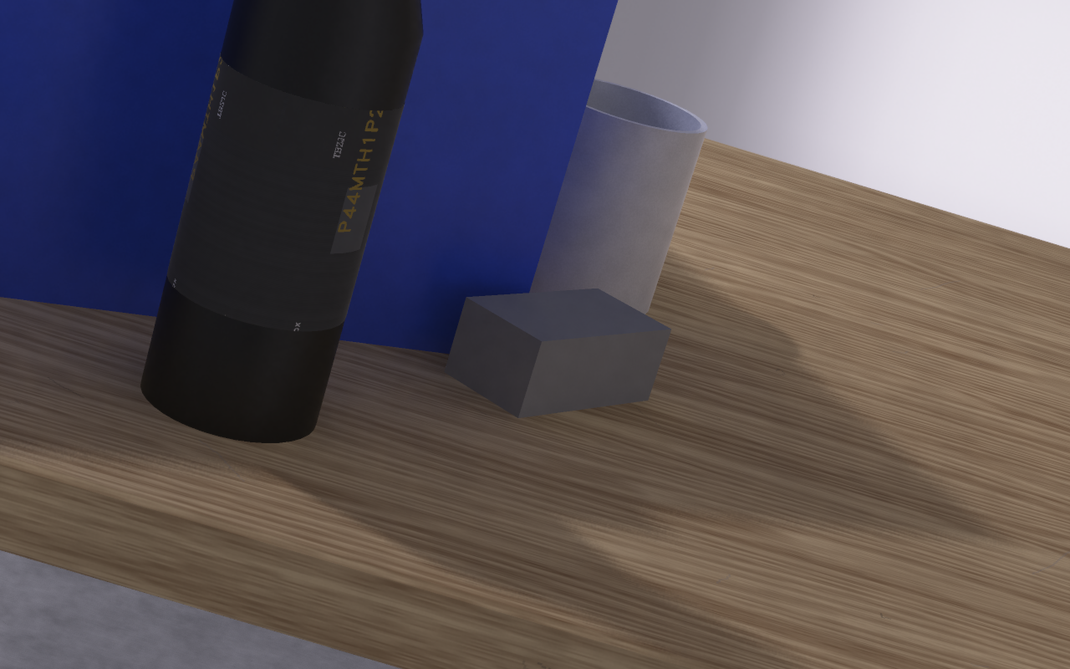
For point (430, 518) versus the block @ (556, 351), the deeper object is the block @ (556, 351).
distance from the block @ (556, 351) to point (72, 151) is roughly 18.6 cm
Relative to the camera, point (340, 357) sits at a depth of 75.6 cm.
Relative to the camera, point (651, 103) is deeper than point (568, 306) by 14.1 cm.
The image puts point (637, 319) at a depth of 79.9 cm.
The distance from the camera to point (148, 47) is 69.9 cm.
In this image, the depth of point (72, 151) is roughly 70.4 cm.
